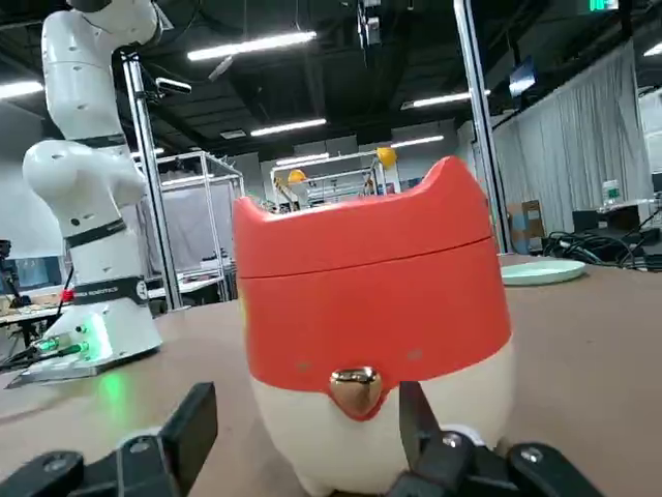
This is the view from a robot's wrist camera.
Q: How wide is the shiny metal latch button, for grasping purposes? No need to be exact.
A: about 27 mm
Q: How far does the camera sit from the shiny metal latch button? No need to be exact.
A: about 191 mm
